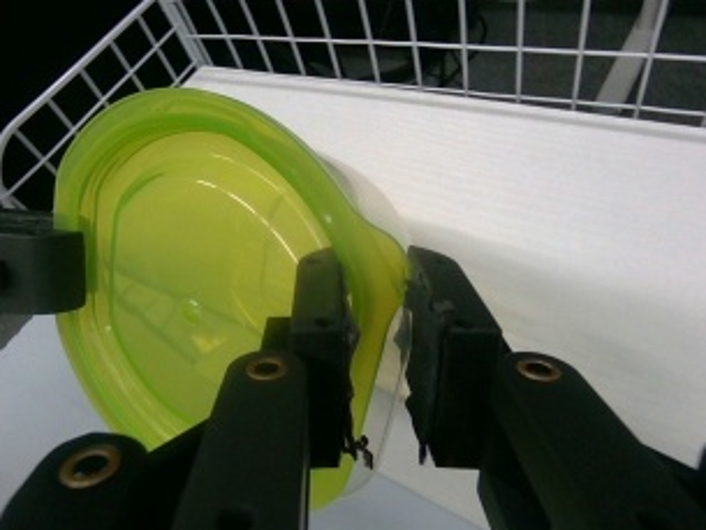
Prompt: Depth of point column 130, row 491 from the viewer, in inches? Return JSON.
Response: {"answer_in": 1.9}

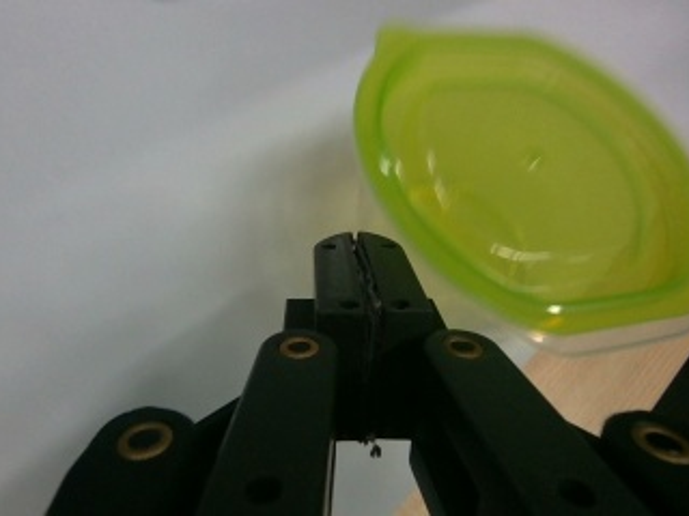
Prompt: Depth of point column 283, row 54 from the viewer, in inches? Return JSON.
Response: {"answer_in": 8.5}

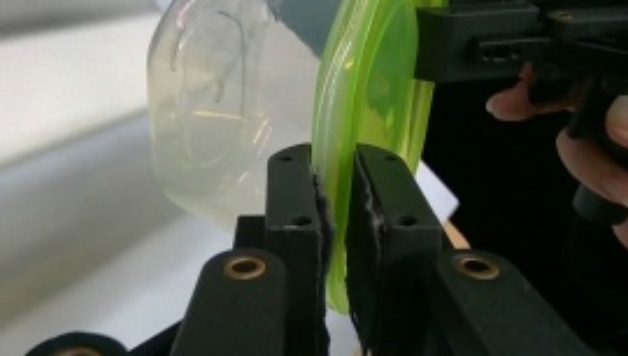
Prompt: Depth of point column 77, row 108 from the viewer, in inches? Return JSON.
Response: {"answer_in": 12.7}

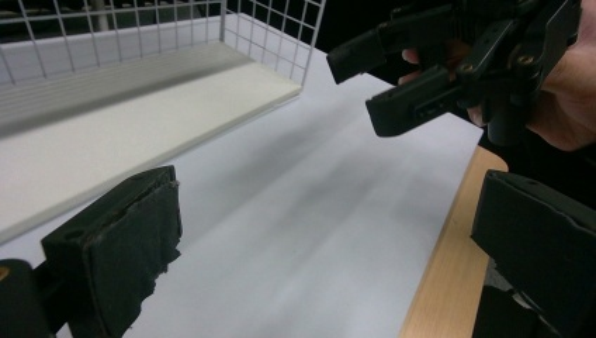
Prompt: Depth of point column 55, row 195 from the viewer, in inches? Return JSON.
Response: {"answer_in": 8.2}

